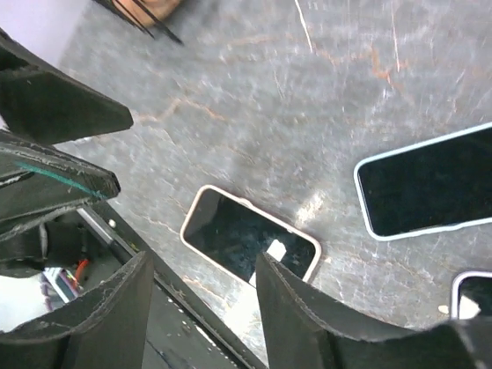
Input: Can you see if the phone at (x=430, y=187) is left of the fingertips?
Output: no
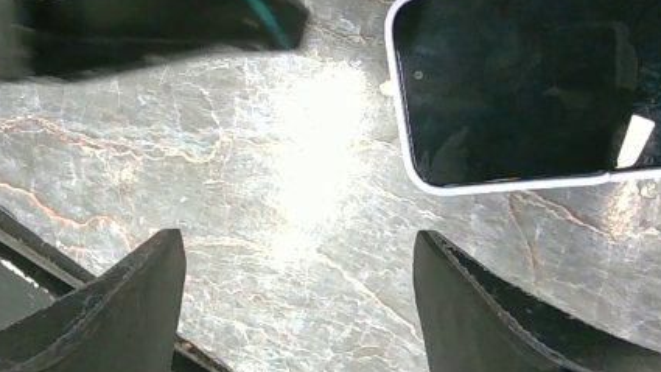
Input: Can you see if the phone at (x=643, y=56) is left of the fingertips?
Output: no
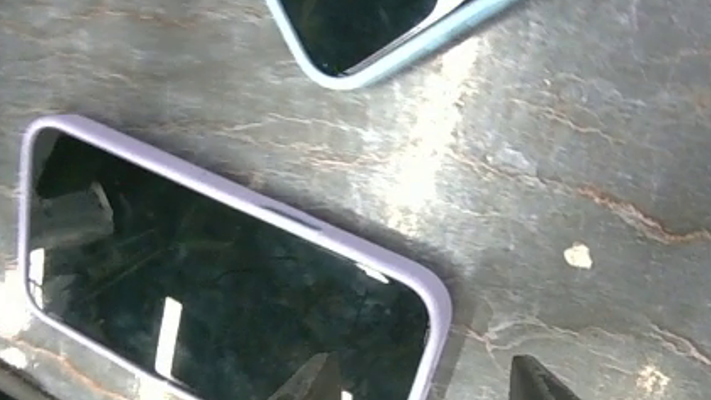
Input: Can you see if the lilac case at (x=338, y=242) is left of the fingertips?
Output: yes
